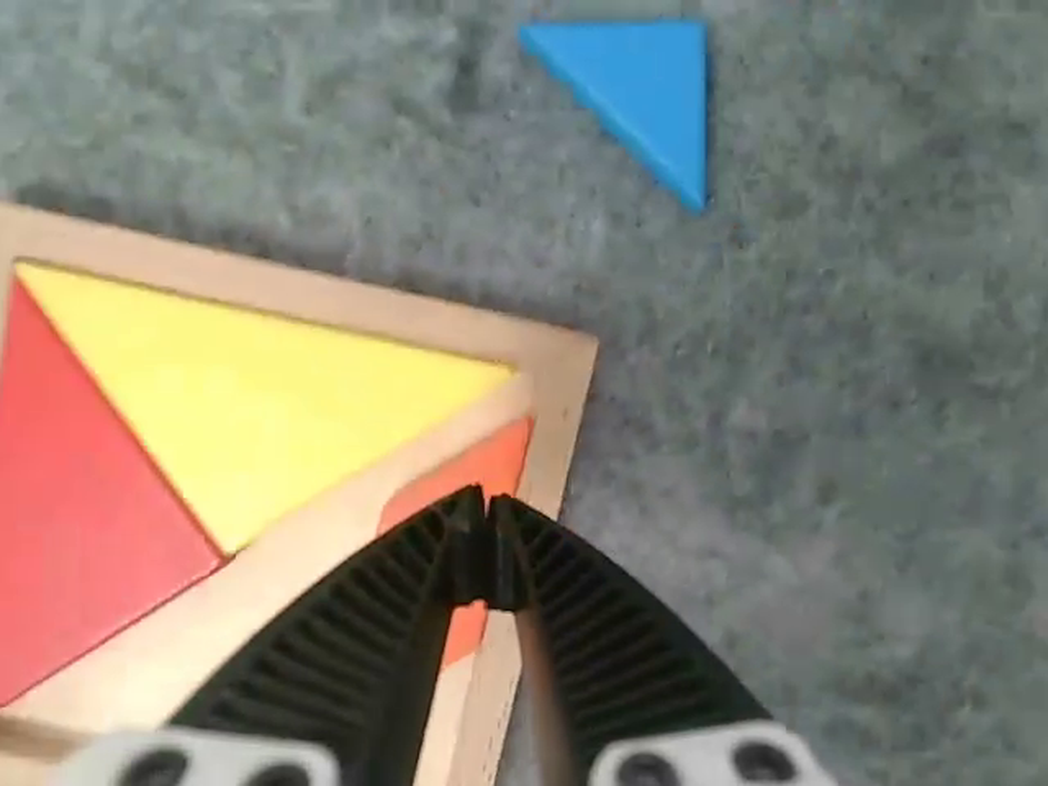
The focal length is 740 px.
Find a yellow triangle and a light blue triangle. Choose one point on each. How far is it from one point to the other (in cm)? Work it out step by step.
Yellow triangle: pixel (256, 408), depth ≈ 14.4 cm
Light blue triangle: pixel (634, 72), depth ≈ 13.8 cm
Offset across the image ≈ 9.6 cm
Depth offset = 14.4 - 13.8 = 0.6 cm
Total distance = √(offset across the image² + depth offset²) = √(9.6² + 0.6²) = 9.6 cm
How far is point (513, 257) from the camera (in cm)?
15.0
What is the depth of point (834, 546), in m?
0.16
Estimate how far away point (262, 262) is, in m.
0.14
